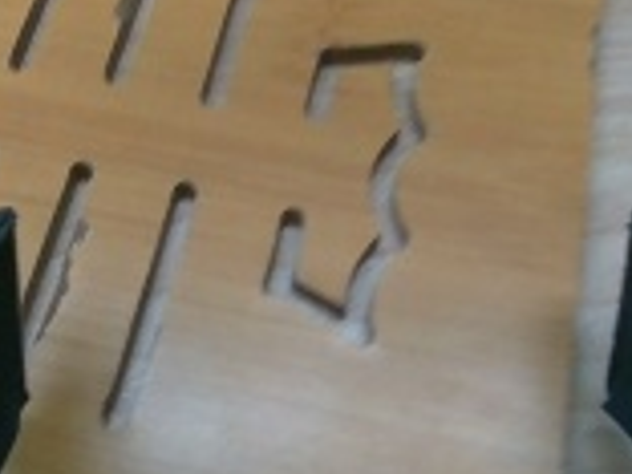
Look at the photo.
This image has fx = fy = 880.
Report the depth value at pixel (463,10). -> 13.6 cm
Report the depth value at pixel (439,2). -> 13.6 cm
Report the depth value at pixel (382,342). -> 11.5 cm
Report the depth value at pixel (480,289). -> 11.8 cm
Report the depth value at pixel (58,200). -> 12.2 cm
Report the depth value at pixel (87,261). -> 11.8 cm
